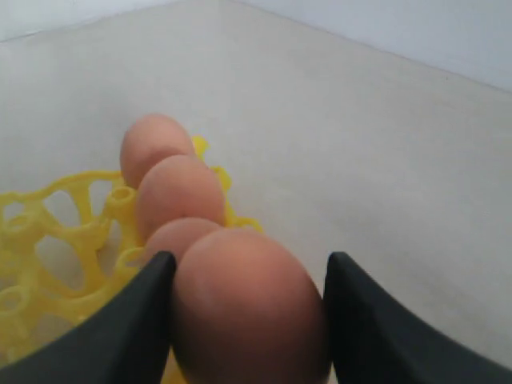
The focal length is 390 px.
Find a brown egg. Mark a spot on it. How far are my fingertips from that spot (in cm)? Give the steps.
Where the fingertips would meet: at (253, 280), depth ≈ 12.0 cm
Brown egg: at (250, 318), depth ≈ 9.0 cm
Forward = object depth − fingertip depth = 9.0 − 12.0 = -3.0 cm
Right of the fingertips ≈ -0.1 cm
Down from the fingertips ≈ 0.1 cm
Straight-line distance = √(forward² + right² + down²) = √((-3.0)² + (-0.1)² + 0.1²) = 3.0 cm
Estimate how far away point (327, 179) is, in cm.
27.0
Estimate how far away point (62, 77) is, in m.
0.46
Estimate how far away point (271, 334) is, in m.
0.09
